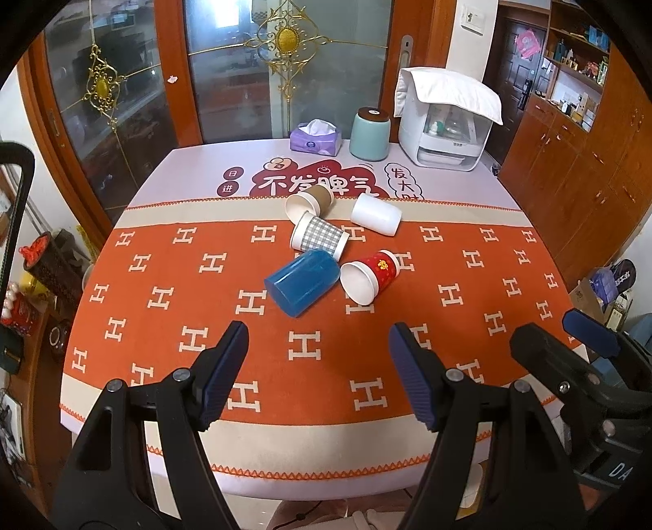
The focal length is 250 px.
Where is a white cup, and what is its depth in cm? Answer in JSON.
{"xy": [375, 213], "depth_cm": 48.3}
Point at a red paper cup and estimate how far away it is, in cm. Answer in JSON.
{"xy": [370, 275], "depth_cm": 37.0}
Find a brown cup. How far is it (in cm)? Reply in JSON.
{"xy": [309, 201], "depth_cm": 46.5}
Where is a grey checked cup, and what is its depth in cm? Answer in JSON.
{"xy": [318, 235], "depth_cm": 42.7}
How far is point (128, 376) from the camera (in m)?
0.30
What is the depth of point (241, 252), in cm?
47.1
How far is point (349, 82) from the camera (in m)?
0.68
